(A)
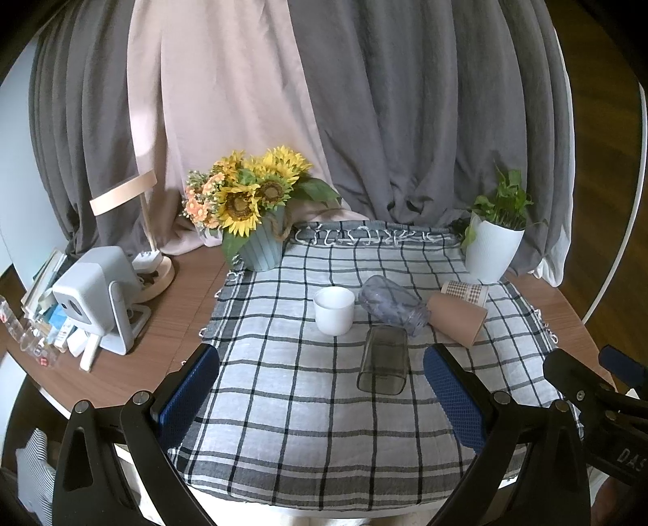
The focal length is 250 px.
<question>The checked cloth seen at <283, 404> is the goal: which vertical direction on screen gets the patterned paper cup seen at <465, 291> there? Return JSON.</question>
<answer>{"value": "down"}</answer>
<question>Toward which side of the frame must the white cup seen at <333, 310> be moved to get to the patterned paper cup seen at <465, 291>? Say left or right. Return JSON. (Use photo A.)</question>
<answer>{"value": "right"}</answer>
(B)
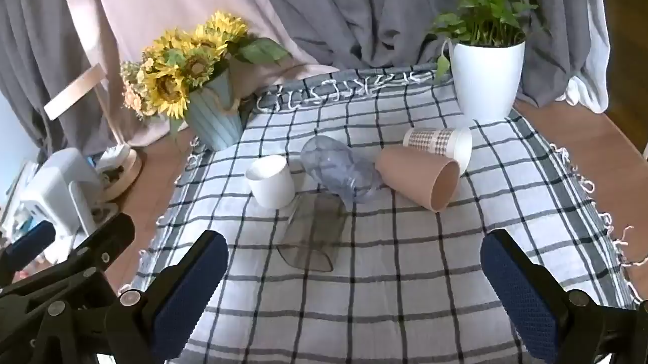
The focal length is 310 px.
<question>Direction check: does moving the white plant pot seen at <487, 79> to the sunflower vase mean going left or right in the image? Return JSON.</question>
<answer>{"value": "left"}</answer>
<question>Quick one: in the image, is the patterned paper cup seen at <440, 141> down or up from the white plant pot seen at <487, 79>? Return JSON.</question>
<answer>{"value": "down"}</answer>
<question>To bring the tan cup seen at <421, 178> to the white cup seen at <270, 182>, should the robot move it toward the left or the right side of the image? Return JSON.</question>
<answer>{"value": "left"}</answer>
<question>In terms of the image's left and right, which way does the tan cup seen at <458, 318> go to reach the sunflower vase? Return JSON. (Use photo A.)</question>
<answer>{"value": "left"}</answer>
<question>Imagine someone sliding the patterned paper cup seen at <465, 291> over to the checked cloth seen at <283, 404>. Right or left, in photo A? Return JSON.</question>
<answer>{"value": "left"}</answer>
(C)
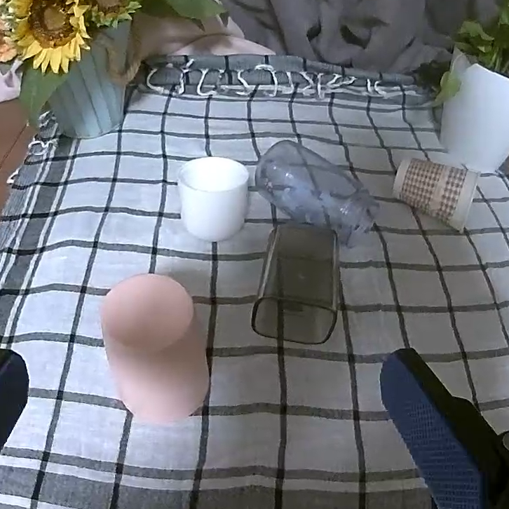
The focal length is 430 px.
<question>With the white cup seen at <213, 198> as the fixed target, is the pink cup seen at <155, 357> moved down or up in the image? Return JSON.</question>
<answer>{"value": "up"}</answer>
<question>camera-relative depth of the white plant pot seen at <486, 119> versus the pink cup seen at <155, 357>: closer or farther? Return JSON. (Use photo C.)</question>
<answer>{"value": "farther"}</answer>
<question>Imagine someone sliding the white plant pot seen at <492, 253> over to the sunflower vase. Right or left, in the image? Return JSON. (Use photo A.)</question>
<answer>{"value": "left"}</answer>
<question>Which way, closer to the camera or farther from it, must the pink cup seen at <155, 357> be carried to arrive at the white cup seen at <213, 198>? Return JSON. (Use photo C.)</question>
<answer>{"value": "farther"}</answer>
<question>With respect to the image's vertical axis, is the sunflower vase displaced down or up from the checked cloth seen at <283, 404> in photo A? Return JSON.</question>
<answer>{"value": "up"}</answer>
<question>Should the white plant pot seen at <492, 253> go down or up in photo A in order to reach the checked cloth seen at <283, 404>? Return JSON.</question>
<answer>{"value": "down"}</answer>
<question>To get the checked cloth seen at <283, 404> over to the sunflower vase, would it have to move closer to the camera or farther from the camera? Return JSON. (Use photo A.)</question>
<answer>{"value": "farther"}</answer>
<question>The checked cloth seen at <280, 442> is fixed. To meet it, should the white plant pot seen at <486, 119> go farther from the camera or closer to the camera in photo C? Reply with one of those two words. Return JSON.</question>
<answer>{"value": "closer"}</answer>
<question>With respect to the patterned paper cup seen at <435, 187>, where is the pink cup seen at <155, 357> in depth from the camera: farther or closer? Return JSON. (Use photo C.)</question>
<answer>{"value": "closer"}</answer>
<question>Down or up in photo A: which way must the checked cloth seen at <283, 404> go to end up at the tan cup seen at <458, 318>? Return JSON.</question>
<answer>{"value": "up"}</answer>
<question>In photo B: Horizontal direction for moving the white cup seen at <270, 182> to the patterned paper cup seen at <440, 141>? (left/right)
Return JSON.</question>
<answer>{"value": "right"}</answer>
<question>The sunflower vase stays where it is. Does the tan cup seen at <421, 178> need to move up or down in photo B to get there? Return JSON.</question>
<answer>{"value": "up"}</answer>
